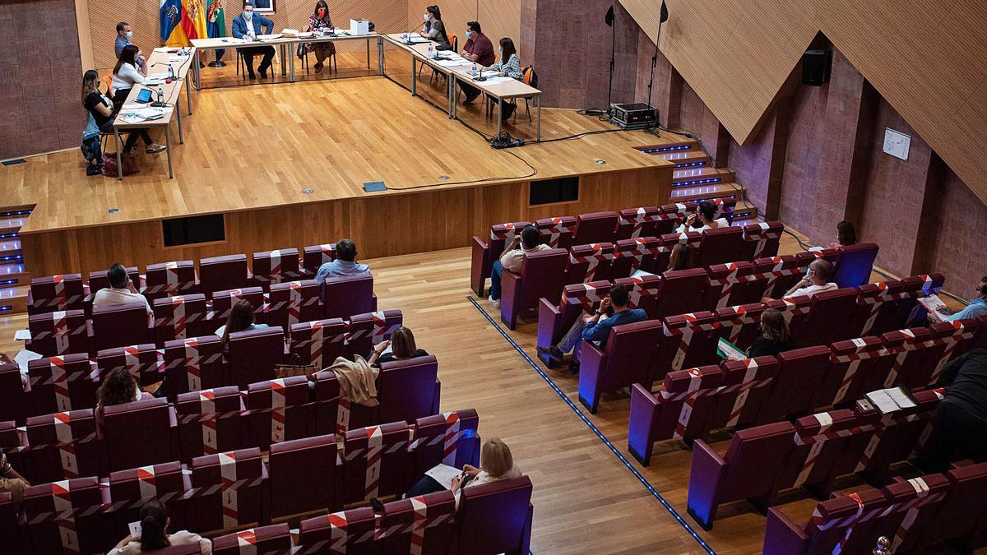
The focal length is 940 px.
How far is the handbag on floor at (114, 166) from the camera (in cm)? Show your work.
Opposite edges: (102, 167), (140, 167)
True size ≈ 36.8 cm
Size in the image = 140 - 102 = 38 px
Depth = focal length * true size / size in the image = 940 * 36.8 / 38 = 910.3 cm
